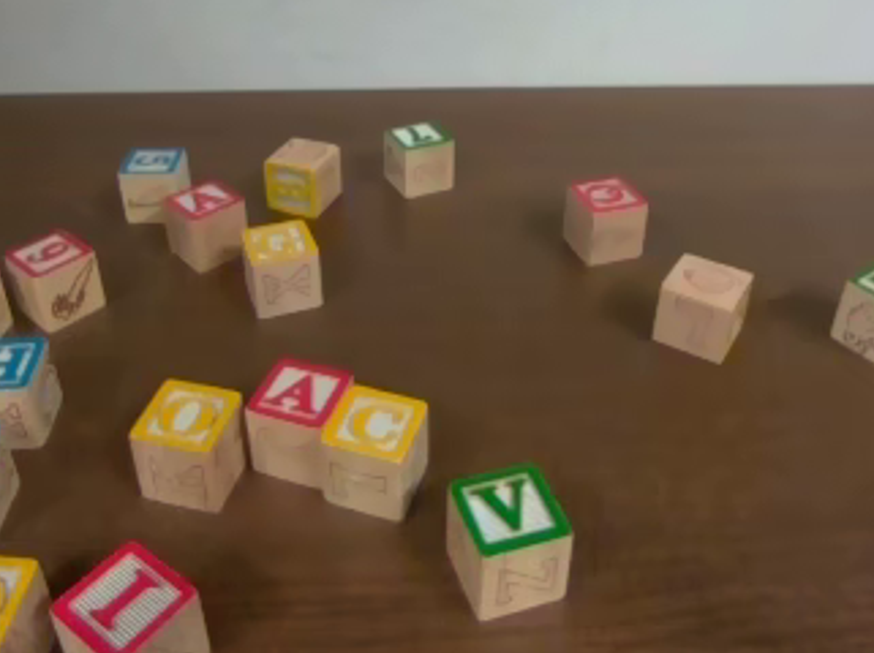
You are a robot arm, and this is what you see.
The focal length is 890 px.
Input: Switching this landscape shot to portrait by rotating it 90 degrees to the right, is the green-faced cube at (510, 531) above or below the plain cube at (703, 295)?
Output: above
Input: To guide a person at the camera from the plain cube at (703, 295) to the green-faced cube at (510, 531), do I say go left or right?
Output: left
